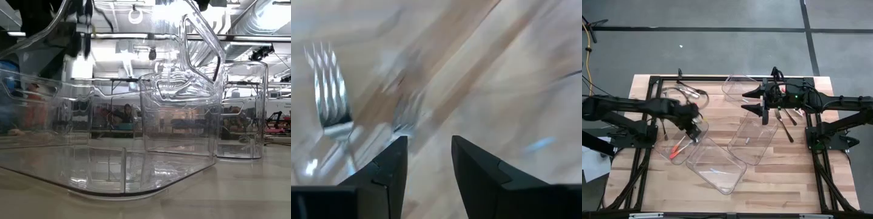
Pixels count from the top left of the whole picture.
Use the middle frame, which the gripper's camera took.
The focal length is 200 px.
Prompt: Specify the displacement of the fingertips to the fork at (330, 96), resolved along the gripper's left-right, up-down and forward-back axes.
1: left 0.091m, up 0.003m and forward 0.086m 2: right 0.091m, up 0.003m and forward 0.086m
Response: 1: left 0.091m, up 0.003m and forward 0.086m

